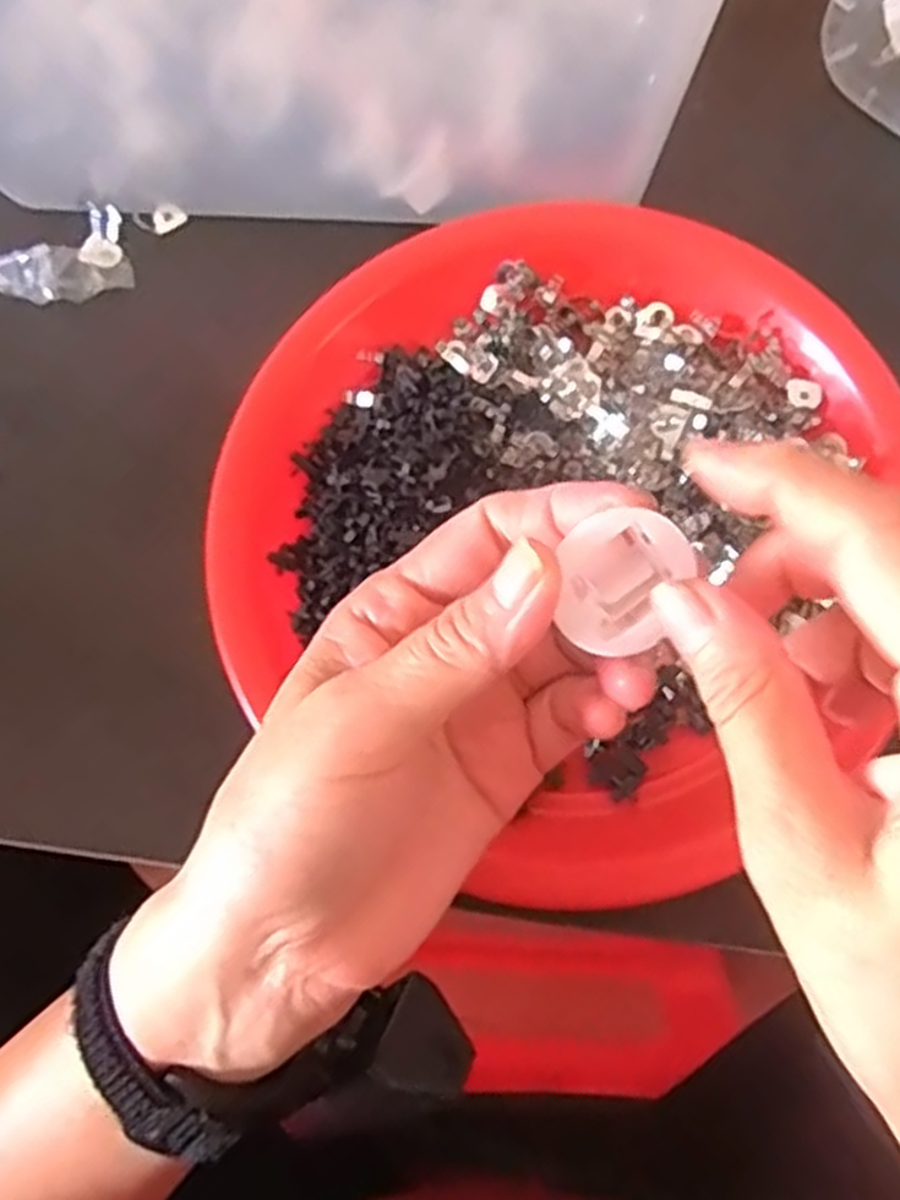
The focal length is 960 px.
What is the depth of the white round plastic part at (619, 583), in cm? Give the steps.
Edge pixels: (628, 507), (628, 658)
Physical size ≈ 3.3 cm
Size in pixels = 658 - 507 = 151 px
Distance from the camera = focal length * physical size / size in pixels = 960 * 3.3 / 151 = 21.0 cm
